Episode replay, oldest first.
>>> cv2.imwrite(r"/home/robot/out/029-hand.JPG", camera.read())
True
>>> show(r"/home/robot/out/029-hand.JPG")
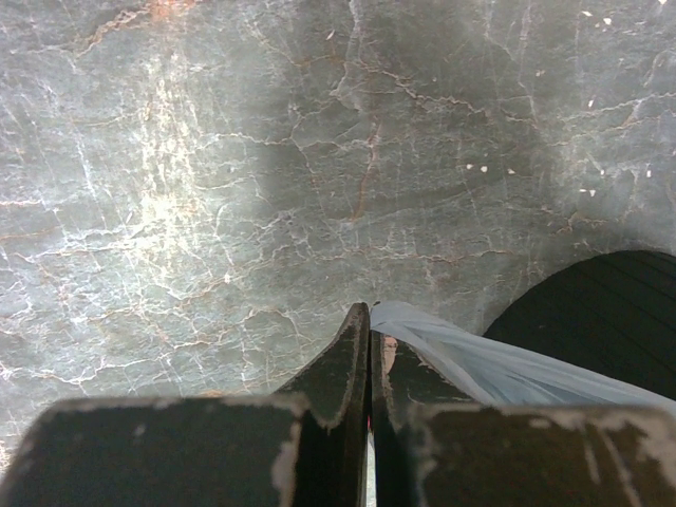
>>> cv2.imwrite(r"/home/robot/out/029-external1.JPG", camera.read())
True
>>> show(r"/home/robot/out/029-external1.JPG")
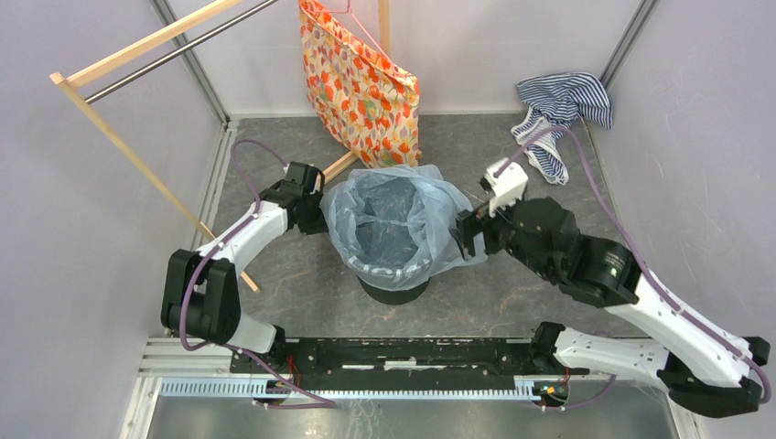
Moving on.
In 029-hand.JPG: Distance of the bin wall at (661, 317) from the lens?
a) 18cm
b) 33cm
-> a) 18cm
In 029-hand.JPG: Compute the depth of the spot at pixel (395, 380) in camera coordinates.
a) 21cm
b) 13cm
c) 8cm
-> c) 8cm
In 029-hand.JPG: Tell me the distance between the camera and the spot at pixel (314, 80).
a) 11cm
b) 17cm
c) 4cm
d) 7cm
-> b) 17cm
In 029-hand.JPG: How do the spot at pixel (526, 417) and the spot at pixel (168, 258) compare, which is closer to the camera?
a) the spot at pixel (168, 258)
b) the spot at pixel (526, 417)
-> b) the spot at pixel (526, 417)
